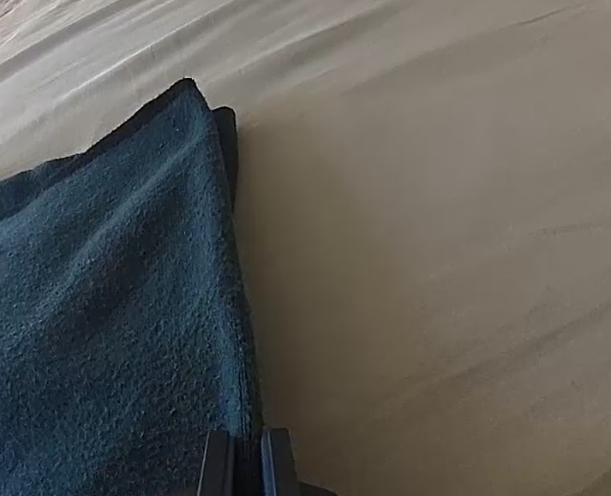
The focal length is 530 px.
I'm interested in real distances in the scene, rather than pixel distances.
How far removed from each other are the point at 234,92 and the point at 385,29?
9.0 centimetres

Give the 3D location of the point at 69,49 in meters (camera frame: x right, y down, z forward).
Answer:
(-0.212, -0.192, 0.437)

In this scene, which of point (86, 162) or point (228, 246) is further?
point (86, 162)

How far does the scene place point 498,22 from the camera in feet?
0.809

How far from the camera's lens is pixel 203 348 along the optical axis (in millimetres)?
150

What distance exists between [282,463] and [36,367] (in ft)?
0.364

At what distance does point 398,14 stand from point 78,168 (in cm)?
19.6

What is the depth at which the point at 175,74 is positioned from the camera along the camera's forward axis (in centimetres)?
31.3

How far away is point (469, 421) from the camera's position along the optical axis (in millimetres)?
134

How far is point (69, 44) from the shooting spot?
0.447 m

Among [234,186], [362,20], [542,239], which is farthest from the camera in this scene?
[362,20]

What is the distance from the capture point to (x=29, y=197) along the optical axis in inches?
10.33

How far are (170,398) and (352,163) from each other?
0.399 ft

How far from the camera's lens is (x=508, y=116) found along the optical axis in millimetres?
207

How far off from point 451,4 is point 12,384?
28.4 centimetres

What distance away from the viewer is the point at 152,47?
353 millimetres

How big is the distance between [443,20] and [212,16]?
173 mm

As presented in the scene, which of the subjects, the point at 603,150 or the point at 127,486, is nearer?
the point at 127,486

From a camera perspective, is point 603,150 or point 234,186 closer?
point 603,150

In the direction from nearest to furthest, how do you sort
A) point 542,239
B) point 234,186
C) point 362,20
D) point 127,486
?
point 127,486 → point 542,239 → point 234,186 → point 362,20

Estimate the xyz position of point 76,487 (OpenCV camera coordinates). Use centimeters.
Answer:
(-6.6, 6.9, 13.3)

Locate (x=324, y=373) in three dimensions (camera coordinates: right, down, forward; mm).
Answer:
(6, 37, 157)

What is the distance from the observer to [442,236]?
7.08 inches
